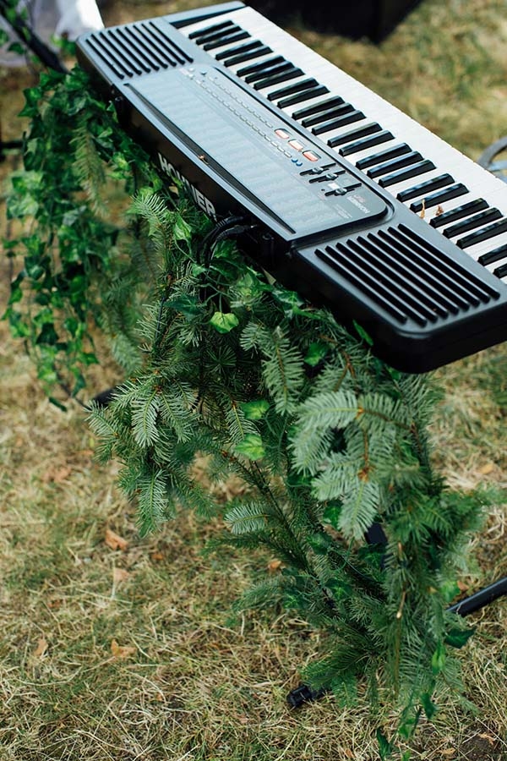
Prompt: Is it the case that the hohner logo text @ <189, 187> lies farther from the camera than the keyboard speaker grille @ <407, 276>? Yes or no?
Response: Yes.

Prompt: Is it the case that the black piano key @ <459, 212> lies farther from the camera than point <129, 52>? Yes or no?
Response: No.

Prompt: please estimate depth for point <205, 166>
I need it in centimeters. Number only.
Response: 152.6

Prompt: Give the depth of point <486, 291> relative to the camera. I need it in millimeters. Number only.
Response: 1338

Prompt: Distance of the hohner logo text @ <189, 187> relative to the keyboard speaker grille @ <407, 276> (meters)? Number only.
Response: 0.375

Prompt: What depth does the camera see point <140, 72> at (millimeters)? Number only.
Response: 1735

